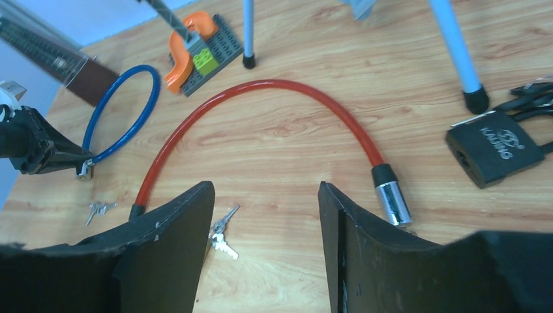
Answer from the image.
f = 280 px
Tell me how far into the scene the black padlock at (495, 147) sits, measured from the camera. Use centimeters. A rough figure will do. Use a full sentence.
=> The distance between the lens and the black padlock at (495, 147) is 23 centimeters.
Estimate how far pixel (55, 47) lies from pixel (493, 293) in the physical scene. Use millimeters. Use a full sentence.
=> Pixel (55, 47) lies at a distance from pixel (493, 293) of about 718 millimeters.
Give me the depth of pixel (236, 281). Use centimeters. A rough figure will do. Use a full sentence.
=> The camera is separated from pixel (236, 281) by 31 centimeters.
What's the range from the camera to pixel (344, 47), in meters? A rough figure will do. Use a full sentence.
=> Pixel (344, 47) has a depth from the camera of 0.38 meters.
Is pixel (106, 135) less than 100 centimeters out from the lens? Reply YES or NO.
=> YES
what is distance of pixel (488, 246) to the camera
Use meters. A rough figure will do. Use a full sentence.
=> Relative to the camera, pixel (488, 246) sits at a depth of 0.03 meters.
